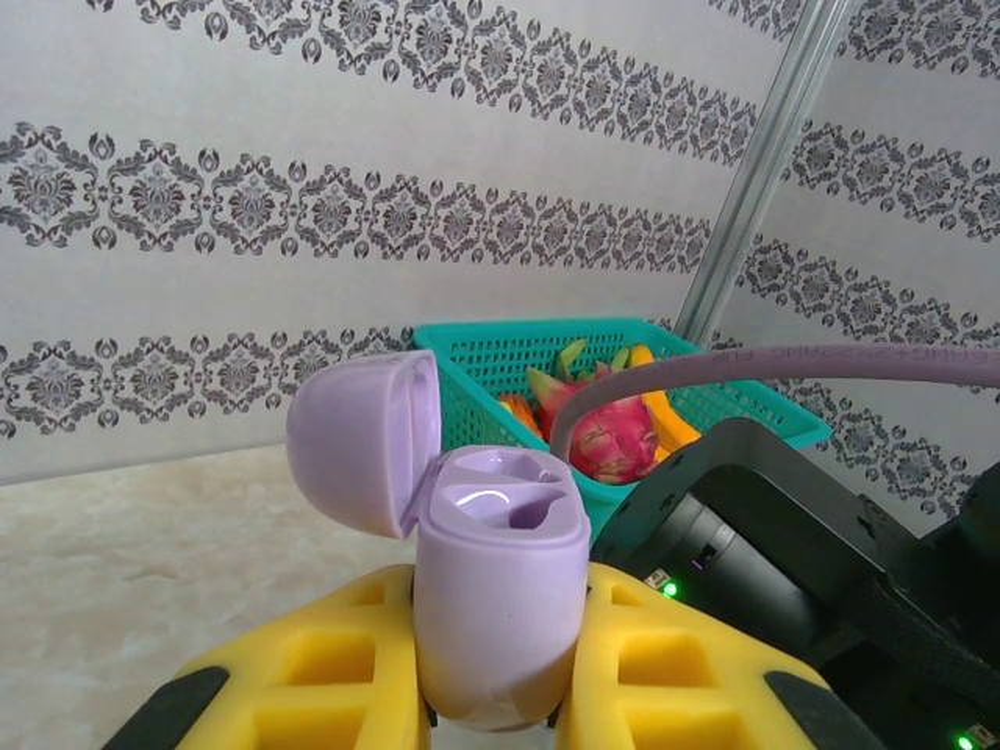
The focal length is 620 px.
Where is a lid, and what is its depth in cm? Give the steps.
Position in the image: (363, 428)
Edges: (360, 358), (369, 531)
Apparent size = √((369 - 360)² + (531 - 358)²) = 173 px
Physical size ≈ 2.5 cm
Depth = focal length · physical size / apparent size = 620 · 2.5 / 173 = 9.0 cm
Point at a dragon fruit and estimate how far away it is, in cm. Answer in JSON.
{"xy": [613, 449], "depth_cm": 51.8}
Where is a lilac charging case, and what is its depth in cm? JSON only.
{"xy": [519, 667], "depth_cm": 6.9}
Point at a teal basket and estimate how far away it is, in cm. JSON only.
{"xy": [485, 358], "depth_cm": 61.3}
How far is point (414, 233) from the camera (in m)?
0.518
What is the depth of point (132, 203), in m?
0.384
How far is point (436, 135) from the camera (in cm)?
48.6
